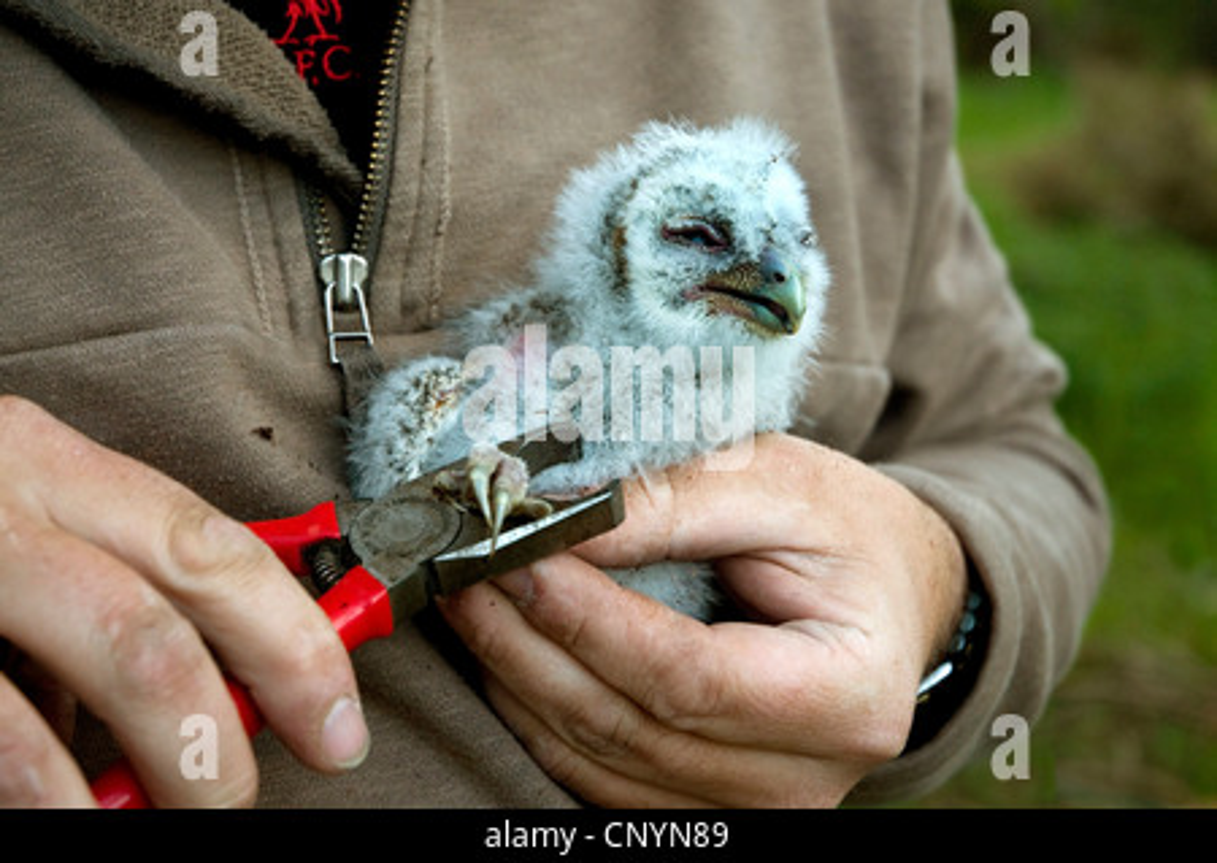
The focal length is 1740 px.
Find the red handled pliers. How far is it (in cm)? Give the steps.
Position in the image: (401, 561)
Edge pixels: (93, 783), (574, 458)
Size in the image = √((574 - 93)² + (783 - 458)²) = 581 px
Actual size ≈ 12.7 cm
Depth = focal length × actual size / size in the image = 1740 × 12.7 / 581 = 38.0 cm
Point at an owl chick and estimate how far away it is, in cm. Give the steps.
Position in the image: (626, 336)
Edge pixels: (361, 493), (799, 190)
Size in the image = √((799 - 361)² + (493 - 190)²) = 533 px
Actual size ≈ 14.1 cm
Depth = focal length × actual size / size in the image = 1740 × 14.1 / 533 = 46.0 cm
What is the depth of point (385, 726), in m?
0.417
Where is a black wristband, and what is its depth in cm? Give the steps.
Position in the image: (953, 669)
Edge pixels: (915, 748), (983, 588)
Size in the image = √((983 - 915)² + (748 - 588)²) = 174 px
Actual size ≈ 4.8 cm
Depth = focal length × actual size / size in the image = 1740 × 4.8 / 174 = 48.0 cm
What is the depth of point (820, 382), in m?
0.512
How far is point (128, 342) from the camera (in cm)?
38.9
